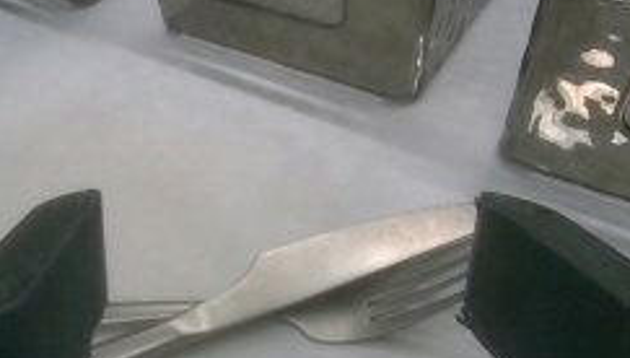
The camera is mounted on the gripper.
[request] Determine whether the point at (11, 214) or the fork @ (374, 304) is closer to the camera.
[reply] The fork @ (374, 304)
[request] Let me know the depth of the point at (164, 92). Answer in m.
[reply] 0.276 m
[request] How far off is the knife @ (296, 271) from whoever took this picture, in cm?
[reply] 20.1 cm
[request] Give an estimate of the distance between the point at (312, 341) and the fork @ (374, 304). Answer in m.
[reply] 0.024 m
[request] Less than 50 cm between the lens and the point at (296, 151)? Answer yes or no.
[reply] Yes
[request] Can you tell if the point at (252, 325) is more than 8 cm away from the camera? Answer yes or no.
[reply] Yes
